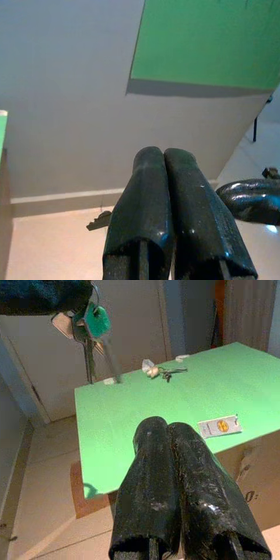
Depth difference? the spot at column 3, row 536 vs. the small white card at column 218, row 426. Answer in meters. 0.453 meters
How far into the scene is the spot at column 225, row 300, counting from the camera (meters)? 1.059 meters
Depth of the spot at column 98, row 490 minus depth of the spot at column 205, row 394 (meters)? -0.167 meters
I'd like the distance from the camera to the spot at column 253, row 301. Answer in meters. 0.885 meters
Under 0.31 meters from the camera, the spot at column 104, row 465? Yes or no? no
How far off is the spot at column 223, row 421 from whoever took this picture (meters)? 0.485 meters
